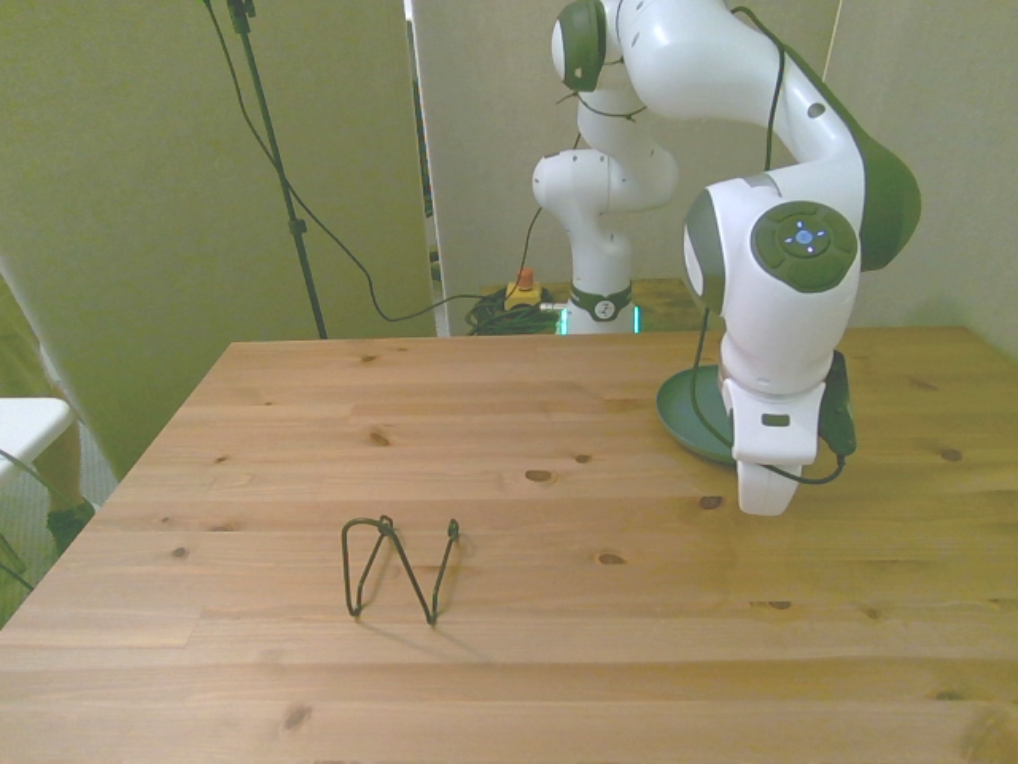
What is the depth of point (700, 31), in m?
0.579
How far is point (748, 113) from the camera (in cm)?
60.6
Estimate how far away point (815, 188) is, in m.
0.481
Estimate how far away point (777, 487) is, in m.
0.522
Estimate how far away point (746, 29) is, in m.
0.581
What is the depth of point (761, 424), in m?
0.508
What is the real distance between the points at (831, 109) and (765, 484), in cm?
32.6
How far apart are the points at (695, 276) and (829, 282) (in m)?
0.123
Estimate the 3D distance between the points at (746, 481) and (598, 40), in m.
0.519
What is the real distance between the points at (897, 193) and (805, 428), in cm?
19.0
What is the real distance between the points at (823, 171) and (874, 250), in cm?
7.4
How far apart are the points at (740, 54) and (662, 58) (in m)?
0.070
